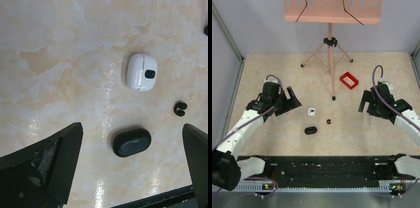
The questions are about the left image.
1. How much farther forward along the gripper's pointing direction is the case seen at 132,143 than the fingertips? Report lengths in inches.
about 2.3 in
